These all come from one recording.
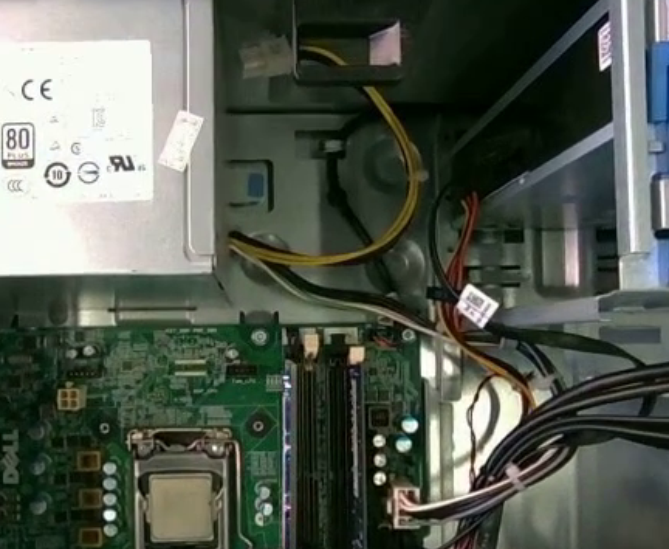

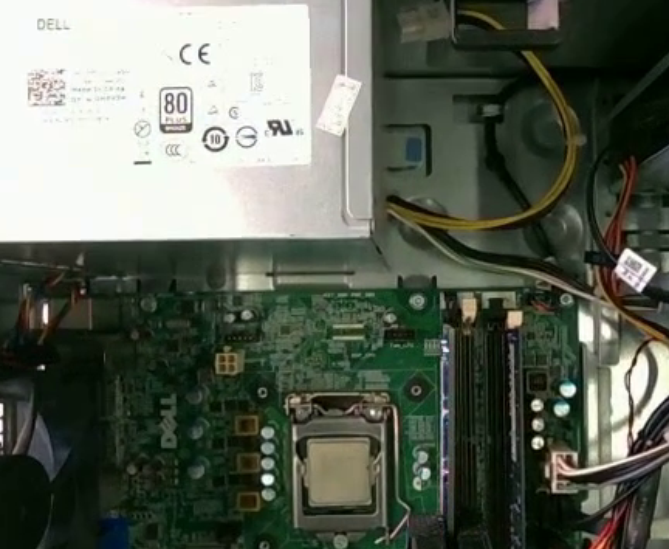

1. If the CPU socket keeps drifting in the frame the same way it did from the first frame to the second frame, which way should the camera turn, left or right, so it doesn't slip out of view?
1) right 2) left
1
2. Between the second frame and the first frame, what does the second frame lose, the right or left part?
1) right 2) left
1
